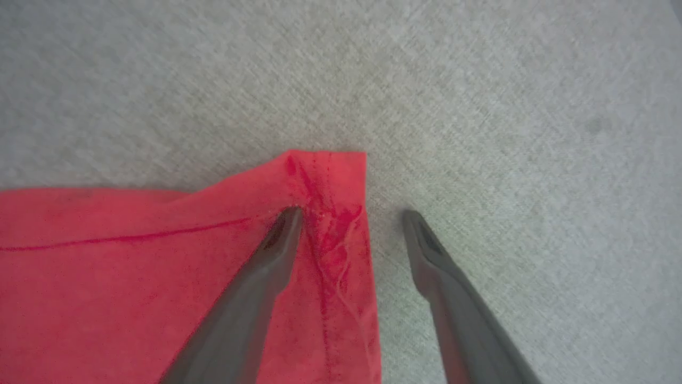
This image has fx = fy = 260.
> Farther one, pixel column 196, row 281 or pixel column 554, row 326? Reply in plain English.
Pixel column 554, row 326 is the farther one.
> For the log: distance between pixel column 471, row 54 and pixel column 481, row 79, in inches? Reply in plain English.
0.5 inches or so.
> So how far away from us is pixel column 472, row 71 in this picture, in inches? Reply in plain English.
Estimated at 4.2 inches.
